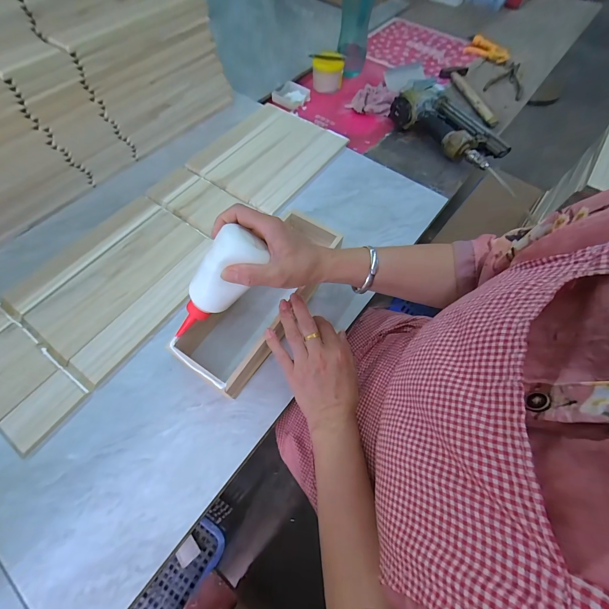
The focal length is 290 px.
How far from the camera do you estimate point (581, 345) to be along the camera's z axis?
172 mm

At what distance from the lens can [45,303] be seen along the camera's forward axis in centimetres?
44.1

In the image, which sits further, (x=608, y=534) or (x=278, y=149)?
(x=278, y=149)

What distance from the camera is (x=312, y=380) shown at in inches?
13.70

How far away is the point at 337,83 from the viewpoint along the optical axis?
0.75 metres

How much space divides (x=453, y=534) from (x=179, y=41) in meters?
0.78

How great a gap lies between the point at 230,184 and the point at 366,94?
0.43m

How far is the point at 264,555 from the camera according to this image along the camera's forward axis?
33.89 inches

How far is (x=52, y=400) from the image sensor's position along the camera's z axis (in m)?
0.38

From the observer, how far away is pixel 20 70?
1.299 ft

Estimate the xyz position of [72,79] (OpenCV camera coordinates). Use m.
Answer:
(-0.366, -0.355, 0.447)

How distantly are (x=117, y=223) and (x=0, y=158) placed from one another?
171mm

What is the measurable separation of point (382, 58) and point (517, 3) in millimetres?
628

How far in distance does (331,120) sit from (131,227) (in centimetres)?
52.4

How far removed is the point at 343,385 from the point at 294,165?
1.500 ft

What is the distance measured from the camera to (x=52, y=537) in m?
0.32

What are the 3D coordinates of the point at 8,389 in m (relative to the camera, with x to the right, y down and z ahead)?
(-0.388, 0.111, 0.380)

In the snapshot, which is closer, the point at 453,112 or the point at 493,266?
the point at 493,266

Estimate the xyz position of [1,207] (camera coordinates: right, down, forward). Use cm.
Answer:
(-50.3, -16.1, 47.5)

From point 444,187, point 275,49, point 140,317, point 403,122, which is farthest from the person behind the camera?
point 275,49

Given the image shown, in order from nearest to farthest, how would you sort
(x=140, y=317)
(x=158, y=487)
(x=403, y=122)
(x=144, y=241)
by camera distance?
(x=158, y=487), (x=140, y=317), (x=144, y=241), (x=403, y=122)

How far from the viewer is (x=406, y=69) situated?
756mm

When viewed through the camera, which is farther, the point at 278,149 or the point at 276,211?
the point at 278,149
